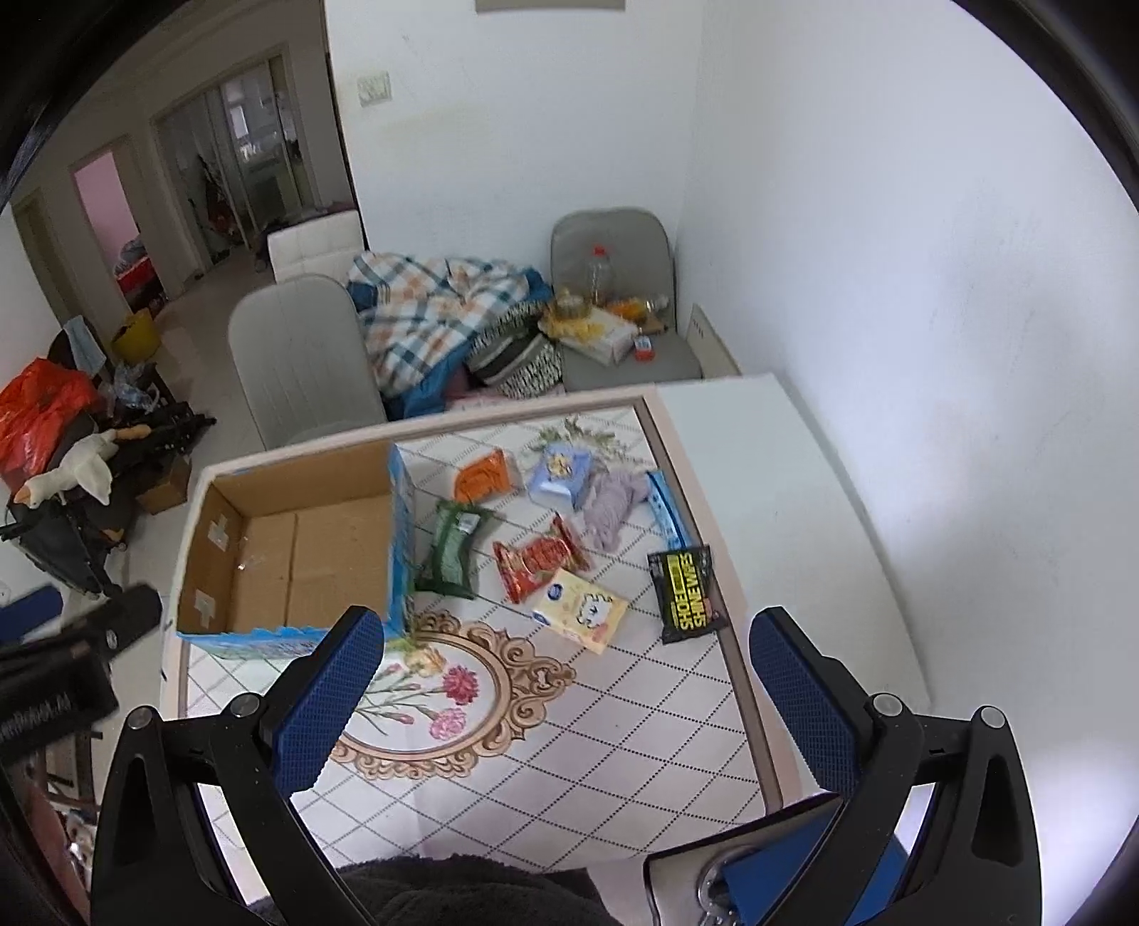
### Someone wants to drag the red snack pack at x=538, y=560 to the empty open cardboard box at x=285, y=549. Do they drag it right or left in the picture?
left

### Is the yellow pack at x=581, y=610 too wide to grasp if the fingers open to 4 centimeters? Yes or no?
Yes.

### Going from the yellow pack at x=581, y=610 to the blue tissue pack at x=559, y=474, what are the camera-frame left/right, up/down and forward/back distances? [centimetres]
left: 2.6, up: 15.8, forward: 13.2

